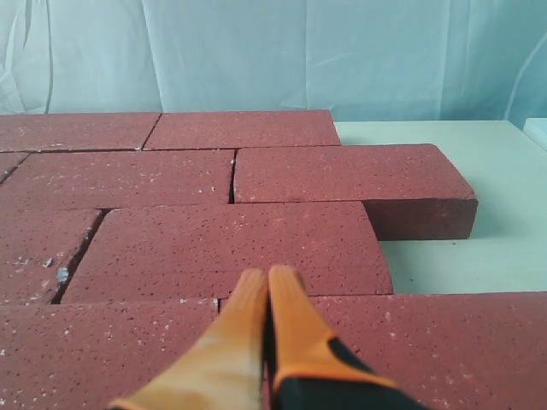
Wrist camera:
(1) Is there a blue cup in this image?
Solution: No.
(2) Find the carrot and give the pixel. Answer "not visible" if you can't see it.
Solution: not visible
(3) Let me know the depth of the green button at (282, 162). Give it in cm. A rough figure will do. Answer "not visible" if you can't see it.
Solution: not visible
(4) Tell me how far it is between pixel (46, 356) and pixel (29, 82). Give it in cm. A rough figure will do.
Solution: It comes to 58 centimetres.
